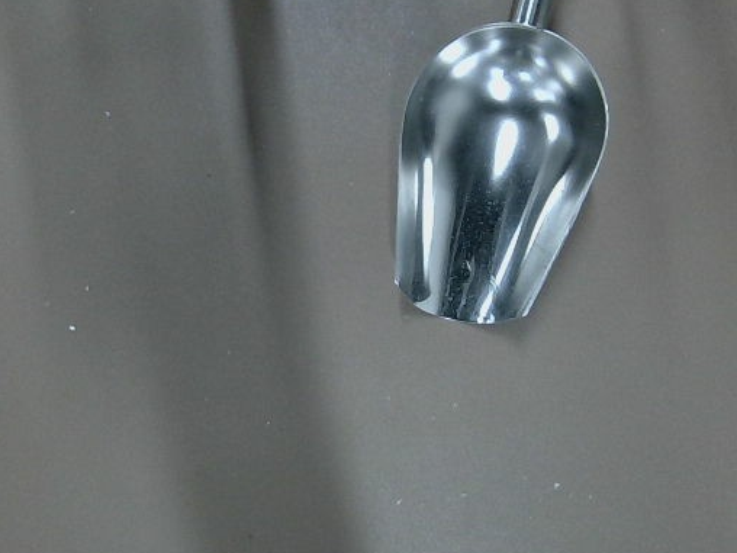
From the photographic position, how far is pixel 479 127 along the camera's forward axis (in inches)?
12.83

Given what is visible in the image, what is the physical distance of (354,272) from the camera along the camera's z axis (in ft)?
1.183

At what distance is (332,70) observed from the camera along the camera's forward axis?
14.18 inches

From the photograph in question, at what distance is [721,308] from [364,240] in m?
0.191

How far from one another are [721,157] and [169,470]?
1.110ft

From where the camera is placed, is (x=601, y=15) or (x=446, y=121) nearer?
(x=446, y=121)

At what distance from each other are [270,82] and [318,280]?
11.0 centimetres

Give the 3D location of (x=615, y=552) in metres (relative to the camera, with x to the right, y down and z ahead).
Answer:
(0.131, 0.146, 0.355)

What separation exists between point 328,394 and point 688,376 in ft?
0.624

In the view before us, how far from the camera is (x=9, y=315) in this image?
1.208 ft

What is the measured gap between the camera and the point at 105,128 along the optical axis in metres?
0.366

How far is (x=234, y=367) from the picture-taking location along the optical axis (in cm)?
36.3

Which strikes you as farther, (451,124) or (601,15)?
(601,15)

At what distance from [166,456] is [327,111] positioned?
0.207 metres

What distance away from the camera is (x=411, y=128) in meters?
0.325

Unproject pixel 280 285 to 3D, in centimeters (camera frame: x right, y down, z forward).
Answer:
(-4.7, 0.5, 36.2)

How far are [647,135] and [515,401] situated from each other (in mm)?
156

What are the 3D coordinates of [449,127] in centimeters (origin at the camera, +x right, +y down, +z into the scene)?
(3.9, -7.3, 32.6)

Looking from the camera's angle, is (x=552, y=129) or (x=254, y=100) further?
(x=254, y=100)

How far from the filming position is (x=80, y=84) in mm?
366

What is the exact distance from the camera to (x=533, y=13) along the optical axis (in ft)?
1.035
